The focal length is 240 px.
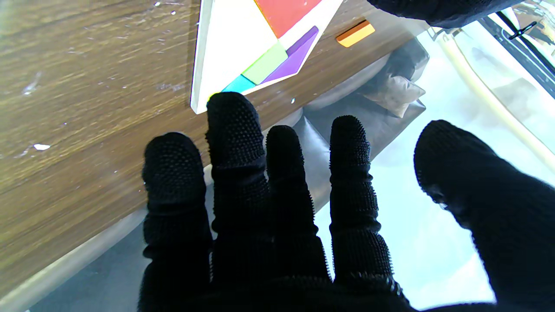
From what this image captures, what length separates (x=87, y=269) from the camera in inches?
15.11

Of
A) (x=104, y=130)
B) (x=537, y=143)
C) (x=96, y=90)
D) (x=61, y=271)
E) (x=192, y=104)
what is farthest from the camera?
(x=537, y=143)

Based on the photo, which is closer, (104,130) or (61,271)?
(104,130)

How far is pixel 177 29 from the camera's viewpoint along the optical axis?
0.536ft

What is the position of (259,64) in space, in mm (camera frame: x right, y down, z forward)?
(-25, -96, 254)

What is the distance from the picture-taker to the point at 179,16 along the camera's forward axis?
0.512 feet

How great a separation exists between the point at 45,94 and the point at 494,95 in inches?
45.81

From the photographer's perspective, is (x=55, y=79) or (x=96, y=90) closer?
(x=55, y=79)

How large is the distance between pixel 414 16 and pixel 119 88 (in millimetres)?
299

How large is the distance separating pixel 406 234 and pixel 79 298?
2.257 feet

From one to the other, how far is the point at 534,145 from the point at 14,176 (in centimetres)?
124.7

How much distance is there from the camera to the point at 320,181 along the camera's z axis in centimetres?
57.7

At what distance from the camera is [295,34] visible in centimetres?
25.0

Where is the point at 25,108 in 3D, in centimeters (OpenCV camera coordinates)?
(-15.3, -2.7, 13.7)

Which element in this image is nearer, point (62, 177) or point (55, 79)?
point (55, 79)

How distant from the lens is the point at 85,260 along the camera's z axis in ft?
1.261

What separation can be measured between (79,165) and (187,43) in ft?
0.498

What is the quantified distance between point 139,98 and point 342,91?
61.4cm

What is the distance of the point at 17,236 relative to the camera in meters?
0.237

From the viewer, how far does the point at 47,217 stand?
247 mm

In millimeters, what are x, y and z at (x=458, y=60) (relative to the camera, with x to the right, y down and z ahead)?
(645, -343, 865)

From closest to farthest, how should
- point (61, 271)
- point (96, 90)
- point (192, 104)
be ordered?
point (96, 90), point (192, 104), point (61, 271)

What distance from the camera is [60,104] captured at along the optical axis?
15.0 centimetres
